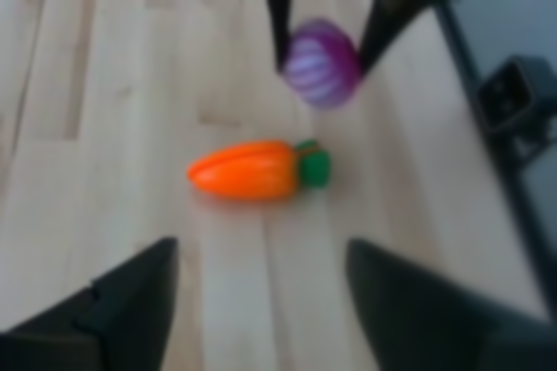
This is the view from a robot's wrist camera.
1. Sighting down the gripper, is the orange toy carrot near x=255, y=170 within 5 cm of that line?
Yes
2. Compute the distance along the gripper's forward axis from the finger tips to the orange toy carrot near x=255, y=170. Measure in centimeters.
About 13.8 cm
